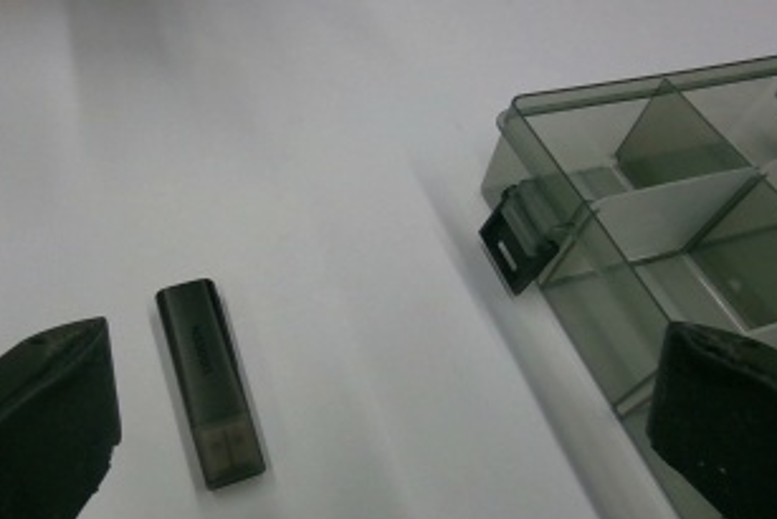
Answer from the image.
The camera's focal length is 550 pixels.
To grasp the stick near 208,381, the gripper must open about 1.7 centimetres.
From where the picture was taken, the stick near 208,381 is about 15.3 centimetres away.
